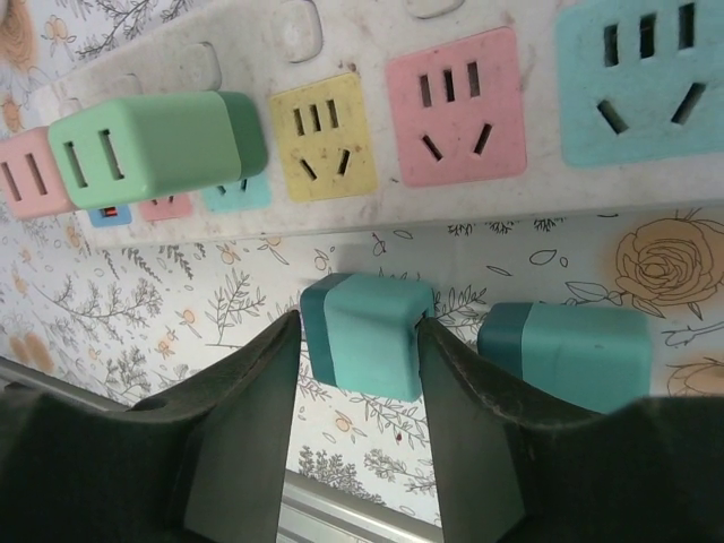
Operator: Is the white power strip at x=373, y=46's center x pixel coordinate greater than the green plug at x=147, y=147's?
Robot: yes
Operator: Which would be the incorrect pick if the instruction was 'take the one on the right in this view', the green plug at x=147, y=147 or the teal plug at x=378, y=337?
Robot: the green plug
Operator: If you scatter-plot the objects' pixel coordinates on matplotlib's default y-up axes without inverting them, which of the green plug at x=147, y=147 or the white power strip at x=373, y=46 is plotted lower?
Robot: the white power strip
Operator: Reading the image from its top edge downward, does the green plug at x=147, y=147 come before the teal plug at x=378, y=337?
Robot: yes
Operator: Reading the photo as a north-up map, which of the white power strip at x=373, y=46 or the teal plug at x=378, y=337 would you reach first when walking in from its northern edge?
Robot: the white power strip
